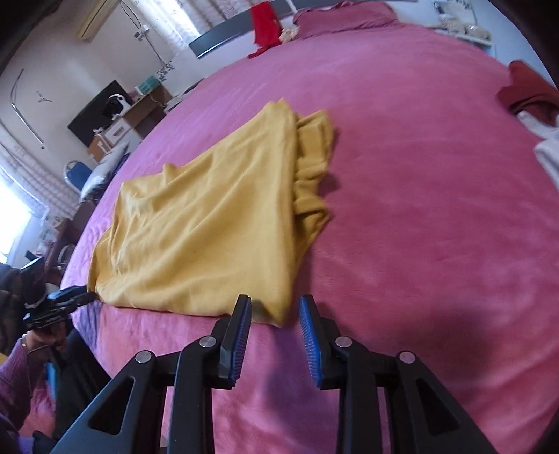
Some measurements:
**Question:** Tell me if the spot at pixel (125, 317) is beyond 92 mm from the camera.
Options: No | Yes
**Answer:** Yes

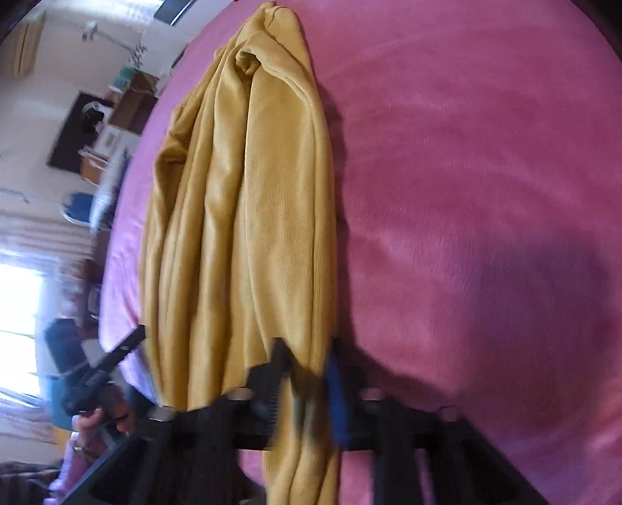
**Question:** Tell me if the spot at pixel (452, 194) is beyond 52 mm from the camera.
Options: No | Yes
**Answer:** Yes

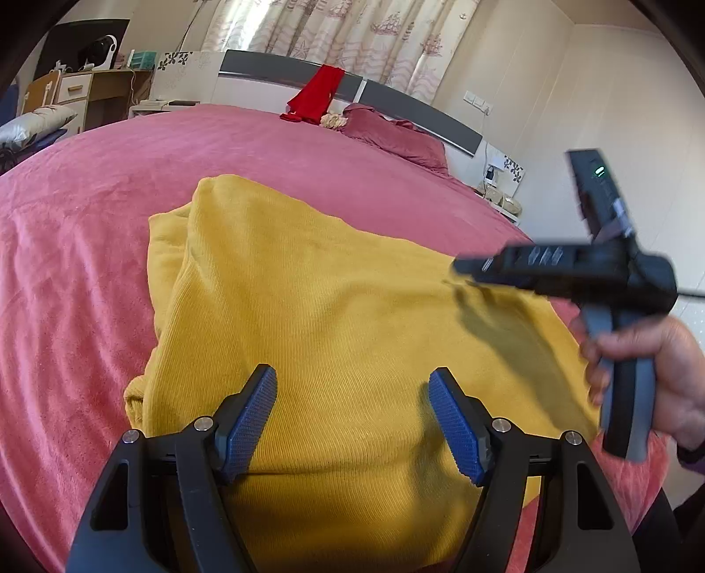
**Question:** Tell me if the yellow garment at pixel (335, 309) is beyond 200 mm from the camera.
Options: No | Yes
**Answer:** No

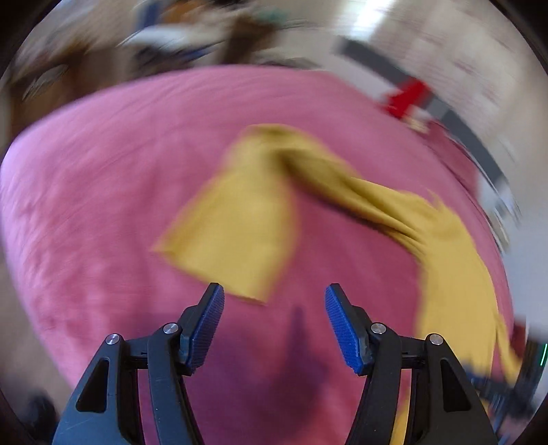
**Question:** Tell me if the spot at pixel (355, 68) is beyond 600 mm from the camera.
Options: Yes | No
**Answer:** Yes

